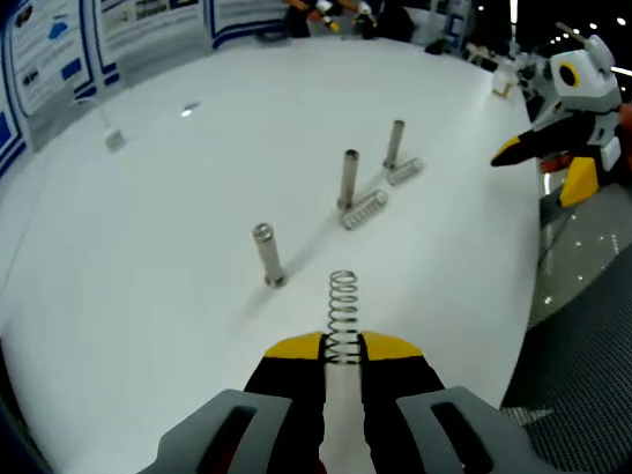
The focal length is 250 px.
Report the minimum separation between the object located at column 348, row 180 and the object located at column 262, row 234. about 8.2 cm
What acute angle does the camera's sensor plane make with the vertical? about 53°
